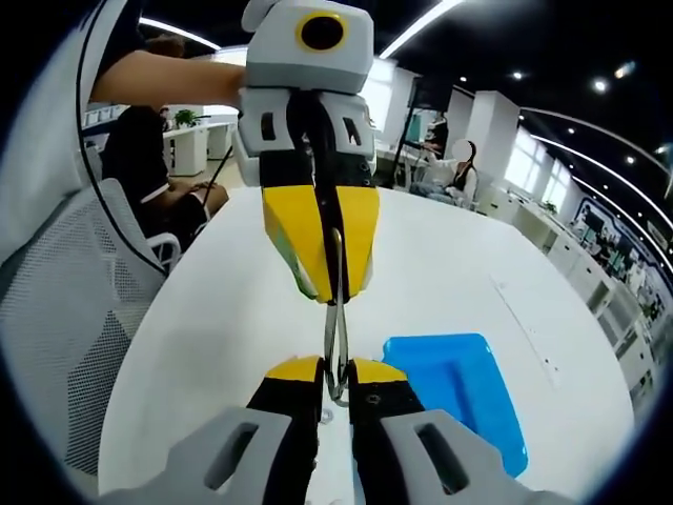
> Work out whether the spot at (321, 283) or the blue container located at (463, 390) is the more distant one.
the blue container located at (463, 390)
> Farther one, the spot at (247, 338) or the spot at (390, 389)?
the spot at (247, 338)
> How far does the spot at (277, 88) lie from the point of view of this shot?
~10.3 centimeters
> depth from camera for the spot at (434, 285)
~34.2 centimeters
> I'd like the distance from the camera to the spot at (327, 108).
~11.2 centimeters
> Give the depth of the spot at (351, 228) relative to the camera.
~9.2 centimeters
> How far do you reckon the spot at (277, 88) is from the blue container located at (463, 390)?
~31.7 centimeters
